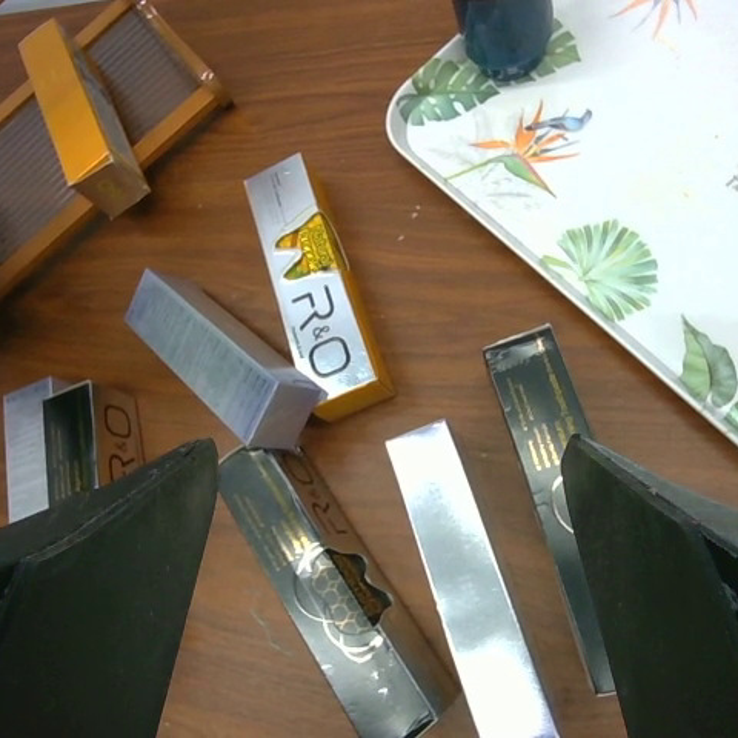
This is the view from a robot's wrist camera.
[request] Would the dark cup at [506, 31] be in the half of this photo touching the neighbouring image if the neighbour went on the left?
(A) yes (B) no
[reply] (B)
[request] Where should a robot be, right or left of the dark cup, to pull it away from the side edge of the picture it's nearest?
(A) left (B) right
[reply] (A)
